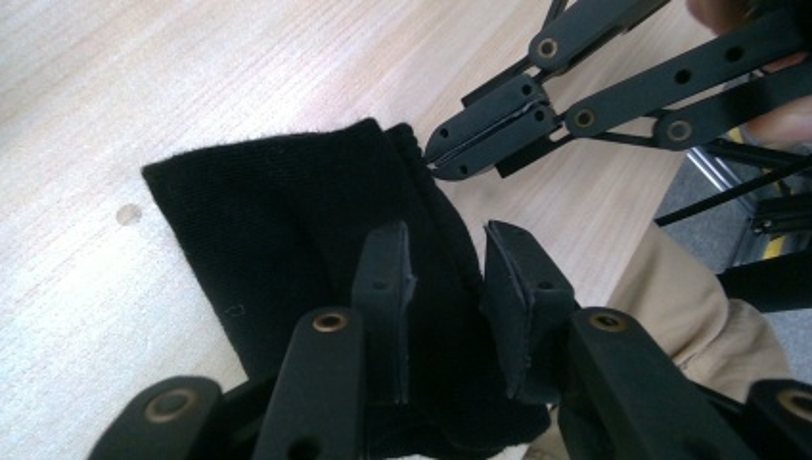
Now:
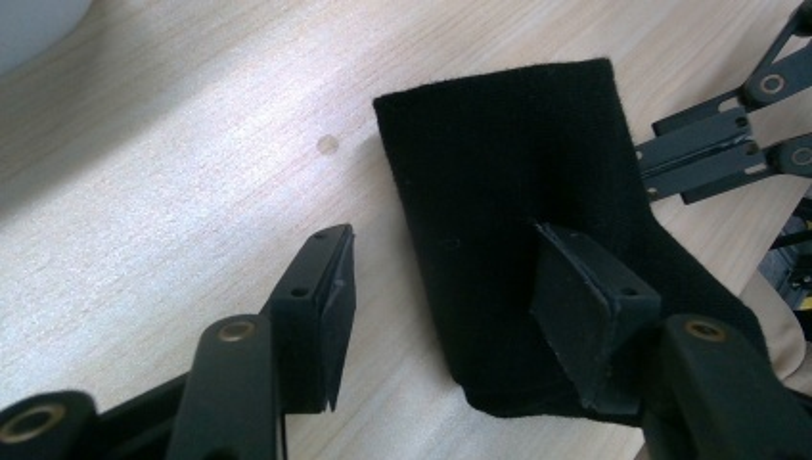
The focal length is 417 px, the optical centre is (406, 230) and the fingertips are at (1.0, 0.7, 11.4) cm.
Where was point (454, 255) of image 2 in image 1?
[244, 322]
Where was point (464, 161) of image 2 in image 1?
[229, 229]
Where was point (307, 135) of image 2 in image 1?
[103, 208]
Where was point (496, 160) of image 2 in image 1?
[260, 223]
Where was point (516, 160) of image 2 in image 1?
[279, 221]
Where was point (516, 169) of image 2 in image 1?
[283, 229]
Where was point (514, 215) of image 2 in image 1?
[296, 270]
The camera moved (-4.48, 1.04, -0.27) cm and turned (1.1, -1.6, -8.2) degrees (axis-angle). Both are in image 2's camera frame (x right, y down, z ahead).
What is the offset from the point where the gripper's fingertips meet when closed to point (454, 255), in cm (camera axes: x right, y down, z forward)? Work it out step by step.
In image 1: (244, 322)
Lens distortion: small
Corrected for the turn = (244, 322) rotated by (-1.1, 1.6, 8.2) degrees = (245, 306)
Disparity in x = 245 − 454 = -209 px
Pixels from centre = 245 − 406 = -161 px
Depth = (focal length × move right − pixels from centre × move ahead) / disparity = (417 × (-4.48) − (-161) × (-0.27)) / (-209) = (-1868.16 − 43.47) / (-209) = -1911.63 / (-209) = 9.1 cm
Right of the camera = (x − centre x) × depth / focal length = (454 − 406) × 9.1 / 417 = 1.0 cm
Down from the camera = (y − centre y) × depth / focal length = (255 − 230) × 9.1 / 417 = 0.5 cm
Offset = (right, down, depth) − fingertips = (1.0, 0.5, 9.1) − (1.0, 0.7, 11.4) = (0.0, -0.2, -2.3) cm
Between the fingers? yes
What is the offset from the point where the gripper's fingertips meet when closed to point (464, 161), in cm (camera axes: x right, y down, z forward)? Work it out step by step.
In image 1: (229, 229)
Lens distortion: small
Corrected for the turn = (229, 229) rotated by (-1.1, 1.6, 8.2) degrees = (244, 213)
Disparity in x = 244 − 464 = -220 px
Pixels from centre = 244 − 406 = -162 px
Depth = (focal length × move right − pixels from centre × move ahead) / disparity = (417 × (-4.48) − (-162) × (-0.27)) / (-220) = (-1868.16 − 43.74) / (-220) = -1911.9 / (-220) = 8.7 cm
Right of the camera = (x − centre x) × depth / focal length = (464 − 406) × 8.7 / 417 = 1.2 cm
Down from the camera = (y − centre y) × depth / focal length = (161 − 230) × 8.7 / 417 = -1.4 cm
Offset = (right, down, depth) − fingertips = (1.2, -1.4, 8.7) − (1.0, 0.7, 11.4) = (0.2, -2.1, -2.7) cm
Between the fingers? no
